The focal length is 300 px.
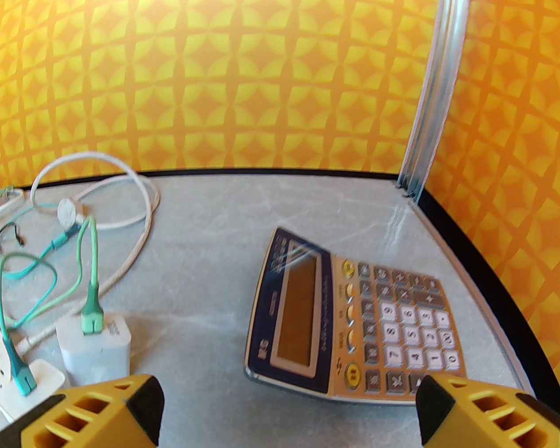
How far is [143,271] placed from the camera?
0.259 metres

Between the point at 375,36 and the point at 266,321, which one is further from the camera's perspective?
the point at 375,36

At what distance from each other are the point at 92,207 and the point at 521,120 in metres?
0.560

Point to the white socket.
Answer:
[45, 373]

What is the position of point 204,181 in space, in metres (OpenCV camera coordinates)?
(-0.103, -0.059, 0.400)

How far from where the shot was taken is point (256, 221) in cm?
33.6

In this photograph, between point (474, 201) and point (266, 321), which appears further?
point (474, 201)

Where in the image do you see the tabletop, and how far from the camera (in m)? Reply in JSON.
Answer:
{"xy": [209, 262], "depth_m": 0.278}

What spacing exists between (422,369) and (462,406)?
0.473ft

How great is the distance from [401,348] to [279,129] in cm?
34.3

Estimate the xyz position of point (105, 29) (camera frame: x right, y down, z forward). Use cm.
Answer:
(-24.9, -28.2, 28.8)

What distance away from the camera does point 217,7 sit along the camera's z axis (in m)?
0.308

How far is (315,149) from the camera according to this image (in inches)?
17.92

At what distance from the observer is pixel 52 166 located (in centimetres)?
26.0

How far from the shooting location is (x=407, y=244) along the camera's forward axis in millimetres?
327

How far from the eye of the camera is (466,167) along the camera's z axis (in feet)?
1.213

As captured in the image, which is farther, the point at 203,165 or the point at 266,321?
the point at 203,165

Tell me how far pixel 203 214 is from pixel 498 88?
421mm

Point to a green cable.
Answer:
[91,315]

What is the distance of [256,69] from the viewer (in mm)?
371
